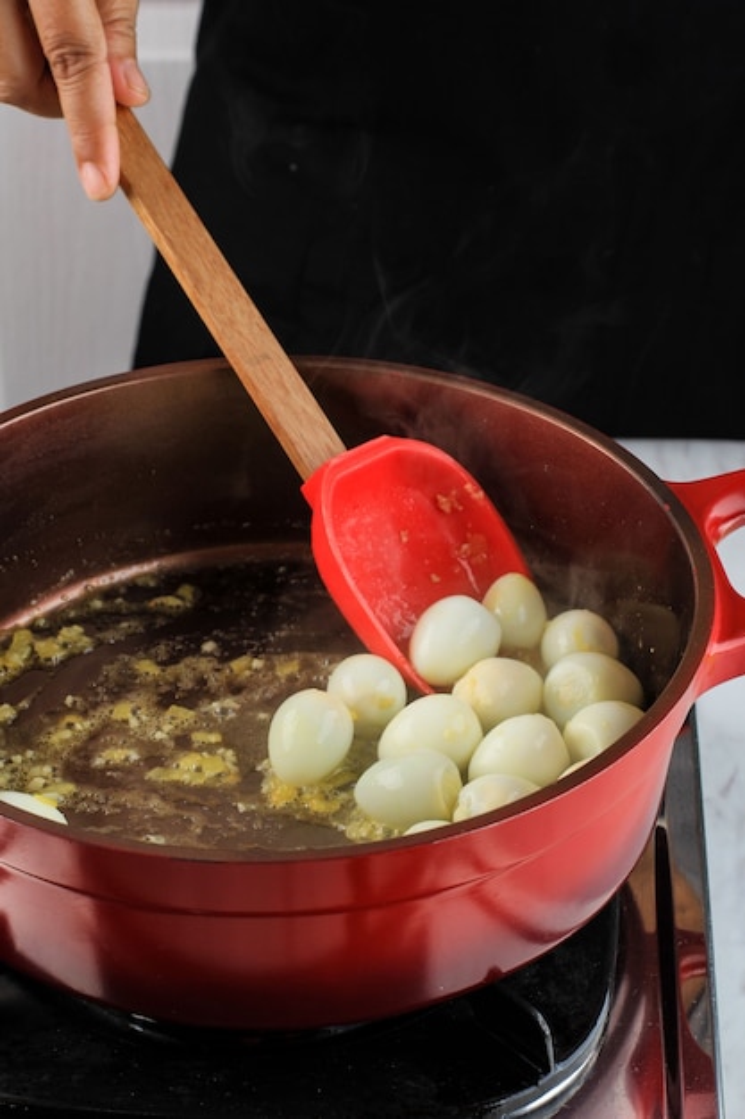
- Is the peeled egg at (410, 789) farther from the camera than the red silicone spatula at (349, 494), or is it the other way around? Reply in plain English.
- Between the peeled egg at (410, 789) and the red silicone spatula at (349, 494), the greater distance from the camera belongs to the red silicone spatula.
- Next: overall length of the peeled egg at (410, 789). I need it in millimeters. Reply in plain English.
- End to end, the peeled egg at (410, 789) spans about 28 millimeters.
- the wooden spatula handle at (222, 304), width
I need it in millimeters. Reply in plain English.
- A gripper closing on the wooden spatula handle at (222, 304) needs an opening of about 15 millimeters.
